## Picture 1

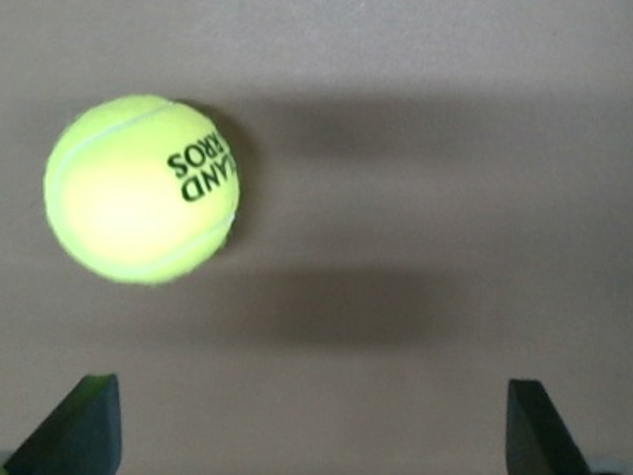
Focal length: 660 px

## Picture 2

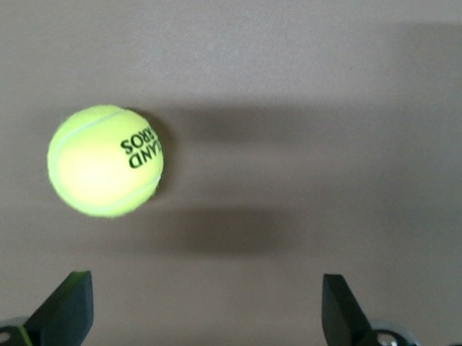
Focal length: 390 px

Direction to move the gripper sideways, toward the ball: left.
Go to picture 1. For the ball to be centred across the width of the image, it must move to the right.
